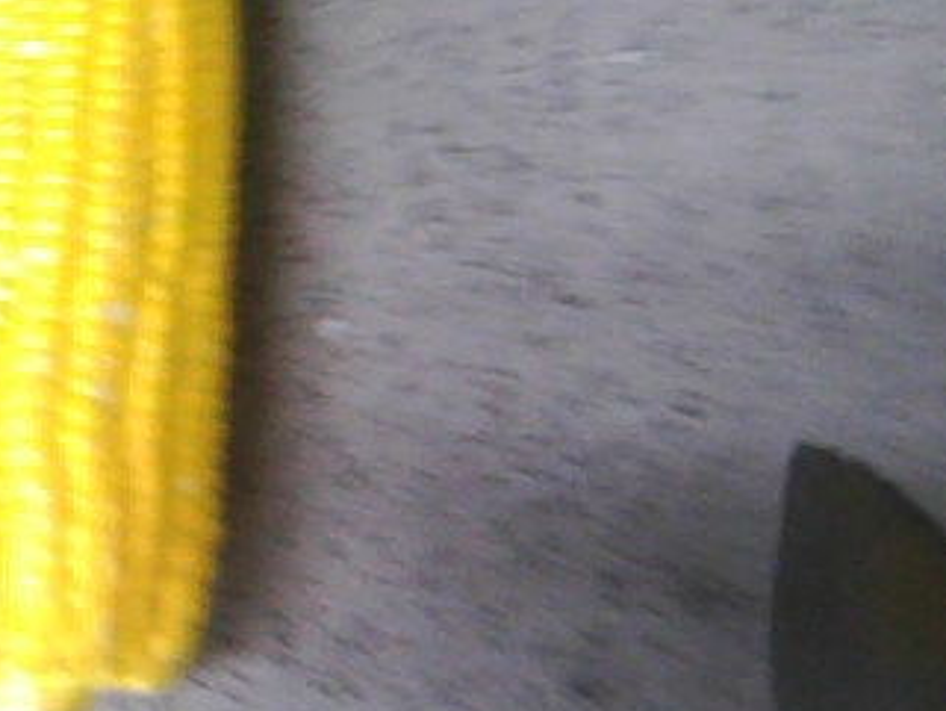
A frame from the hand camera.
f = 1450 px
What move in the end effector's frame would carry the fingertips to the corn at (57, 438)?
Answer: left: 4.1 cm / down: 3.2 cm / forward: 8.6 cm
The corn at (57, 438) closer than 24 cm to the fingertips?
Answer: yes
